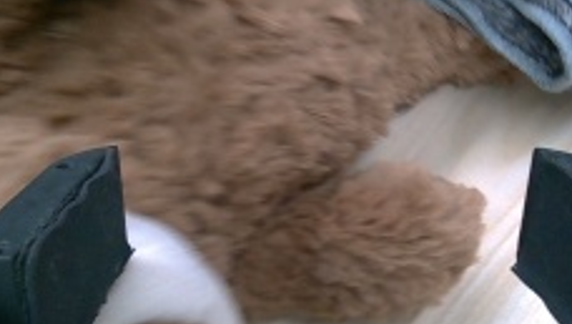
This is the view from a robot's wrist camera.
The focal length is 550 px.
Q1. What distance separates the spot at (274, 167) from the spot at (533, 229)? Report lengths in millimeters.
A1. about 84 mm

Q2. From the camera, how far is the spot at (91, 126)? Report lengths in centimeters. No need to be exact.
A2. about 15 cm

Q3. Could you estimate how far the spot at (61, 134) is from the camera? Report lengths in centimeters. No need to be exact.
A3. about 14 cm

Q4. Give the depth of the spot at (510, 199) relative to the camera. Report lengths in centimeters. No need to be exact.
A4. about 21 cm

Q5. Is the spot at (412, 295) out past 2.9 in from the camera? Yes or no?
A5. yes

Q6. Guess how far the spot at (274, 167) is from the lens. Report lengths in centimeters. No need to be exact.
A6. about 17 cm

